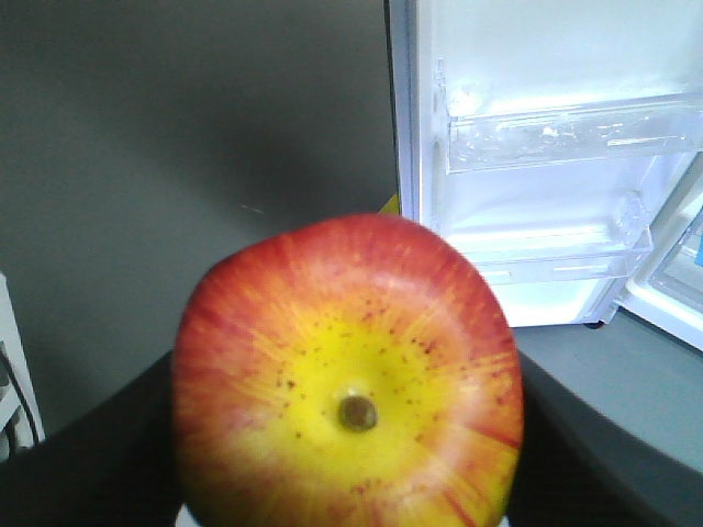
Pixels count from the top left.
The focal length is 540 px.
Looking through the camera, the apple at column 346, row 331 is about 9.6 centimetres away.
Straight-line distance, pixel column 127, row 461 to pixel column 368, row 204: 131.4 centimetres.
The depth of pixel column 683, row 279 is 103.9 centimetres.
